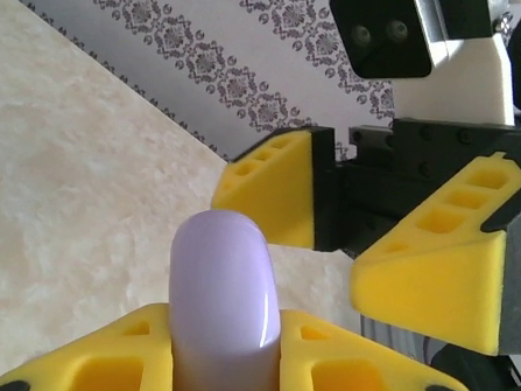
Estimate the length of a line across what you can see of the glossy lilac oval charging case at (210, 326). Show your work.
Physical size: about 1.9 cm
Endpoints: (170, 326), (280, 326)
Size in the image = 280 - 170 = 110 px
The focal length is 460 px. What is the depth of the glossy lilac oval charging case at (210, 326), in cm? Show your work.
Distance from the camera = focal length * physical size / size in the image = 460 * 1.9 / 110 = 7.9 cm
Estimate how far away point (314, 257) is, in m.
0.628
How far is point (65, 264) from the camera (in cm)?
38.8
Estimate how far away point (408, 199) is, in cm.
19.9
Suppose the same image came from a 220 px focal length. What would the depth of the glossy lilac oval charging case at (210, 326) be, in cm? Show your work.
Distance from the camera = focal length * physical size / size in the image = 220 * 1.9 / 110 = 3.8 cm
